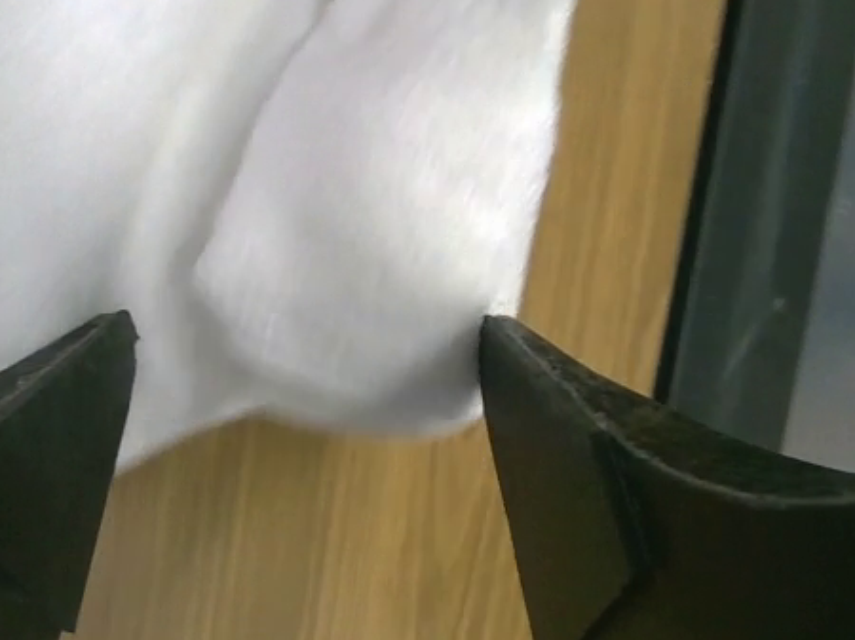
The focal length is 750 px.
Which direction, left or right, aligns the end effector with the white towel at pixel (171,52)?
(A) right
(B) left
(B) left
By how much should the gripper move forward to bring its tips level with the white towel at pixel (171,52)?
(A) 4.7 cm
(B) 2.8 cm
(A) 4.7 cm
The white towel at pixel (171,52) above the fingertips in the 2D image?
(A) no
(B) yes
(B) yes
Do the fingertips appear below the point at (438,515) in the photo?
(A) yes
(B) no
(B) no
